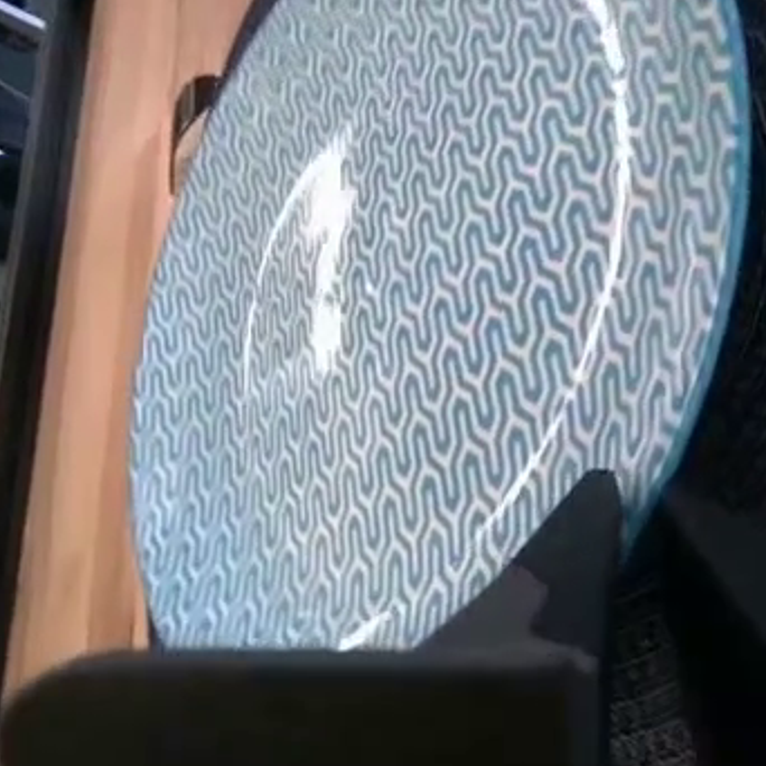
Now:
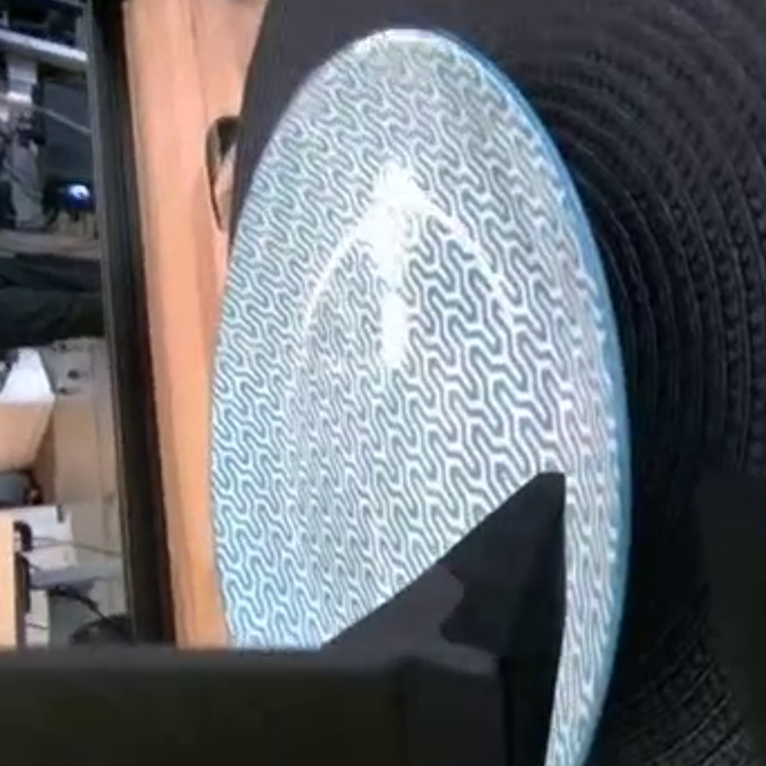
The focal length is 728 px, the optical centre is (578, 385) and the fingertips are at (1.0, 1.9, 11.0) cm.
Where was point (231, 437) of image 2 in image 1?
[151, 427]
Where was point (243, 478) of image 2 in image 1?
[164, 469]
